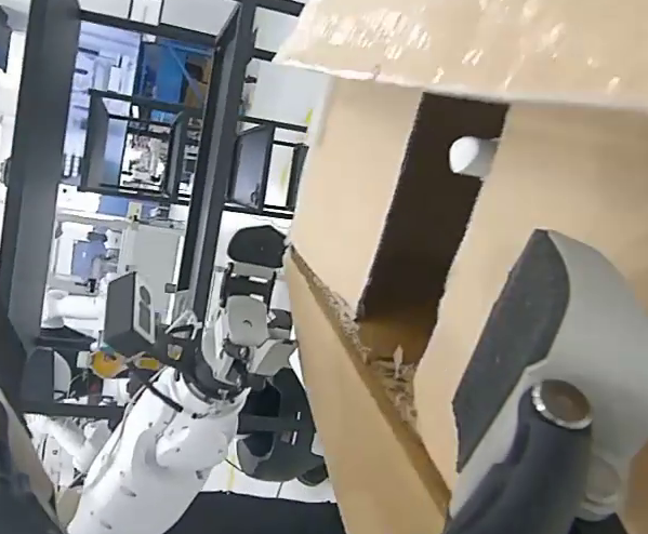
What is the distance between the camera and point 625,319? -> Around 81 millimetres.
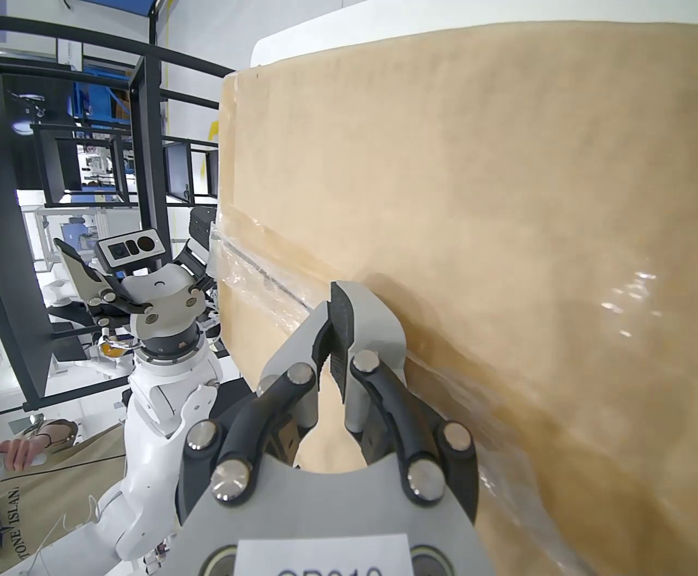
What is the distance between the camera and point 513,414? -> Around 89 millimetres.
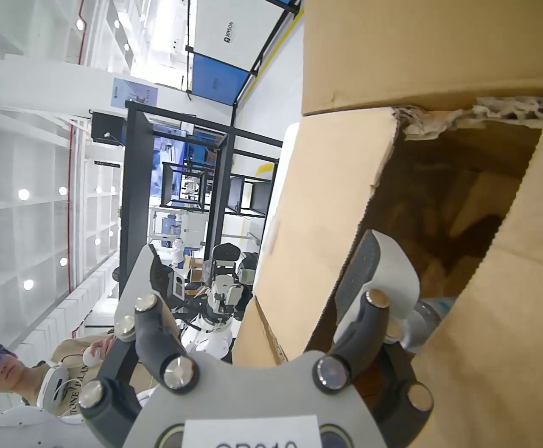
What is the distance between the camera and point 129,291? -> Around 87 millimetres.
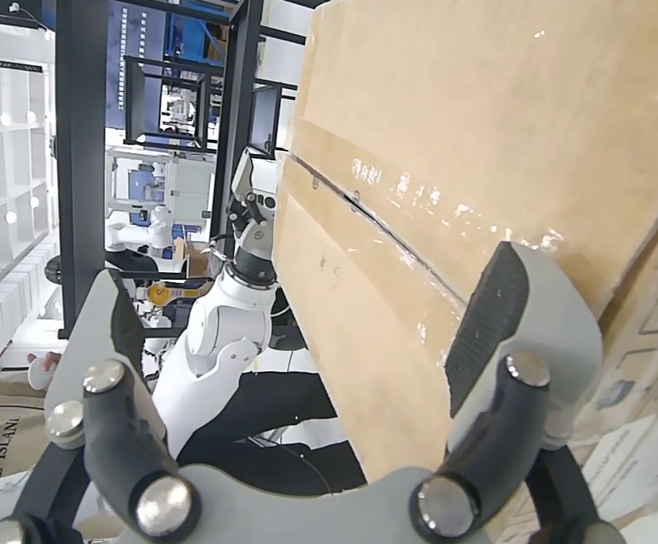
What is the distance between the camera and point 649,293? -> Around 89 millimetres.
